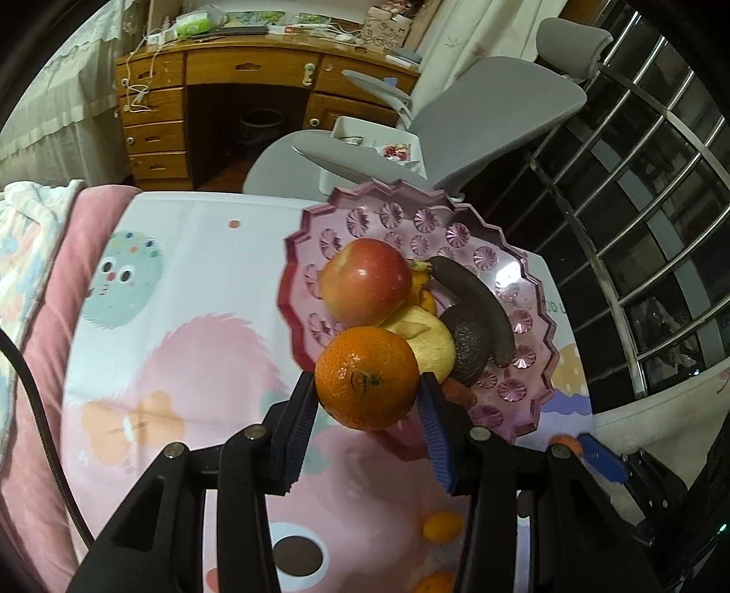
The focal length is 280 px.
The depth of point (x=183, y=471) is 0.05m.
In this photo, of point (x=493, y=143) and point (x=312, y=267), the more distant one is point (x=493, y=143).
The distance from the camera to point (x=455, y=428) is 0.08m.
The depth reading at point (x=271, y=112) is 1.12m.
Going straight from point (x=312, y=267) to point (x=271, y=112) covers 1.39m.
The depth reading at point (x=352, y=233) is 0.26m.
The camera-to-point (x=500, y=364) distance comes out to 0.23m.
